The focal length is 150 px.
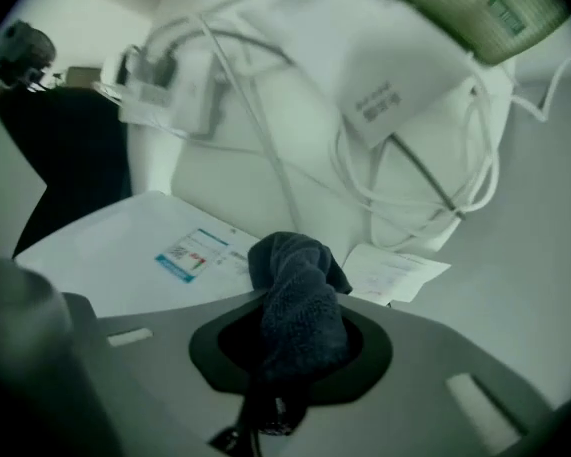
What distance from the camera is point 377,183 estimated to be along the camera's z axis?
133 mm

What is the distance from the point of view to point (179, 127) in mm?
140

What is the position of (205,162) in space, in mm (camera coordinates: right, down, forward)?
(-113, -90, 188)

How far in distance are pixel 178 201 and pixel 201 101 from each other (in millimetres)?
164

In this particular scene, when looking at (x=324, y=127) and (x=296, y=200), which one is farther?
(x=296, y=200)

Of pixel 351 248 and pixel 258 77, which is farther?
pixel 351 248

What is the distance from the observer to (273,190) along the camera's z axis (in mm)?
180

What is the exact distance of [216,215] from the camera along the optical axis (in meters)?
0.223

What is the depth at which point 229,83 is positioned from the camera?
125mm

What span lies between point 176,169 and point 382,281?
37.0 cm

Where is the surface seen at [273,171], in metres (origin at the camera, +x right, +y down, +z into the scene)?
(-0.015, -0.067, 0.169)

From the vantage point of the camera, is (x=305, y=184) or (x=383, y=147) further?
(x=305, y=184)

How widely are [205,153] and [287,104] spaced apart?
12.7 centimetres

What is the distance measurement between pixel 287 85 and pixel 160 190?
0.280 m

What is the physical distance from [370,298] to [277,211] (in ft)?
0.699

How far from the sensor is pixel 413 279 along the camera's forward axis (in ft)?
0.593

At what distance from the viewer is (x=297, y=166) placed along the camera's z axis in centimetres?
15.8

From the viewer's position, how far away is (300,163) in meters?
0.156

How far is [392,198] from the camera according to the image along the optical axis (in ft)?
0.438

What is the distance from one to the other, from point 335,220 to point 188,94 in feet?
0.744

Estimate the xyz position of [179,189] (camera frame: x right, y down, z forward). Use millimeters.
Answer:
(-180, -62, 224)
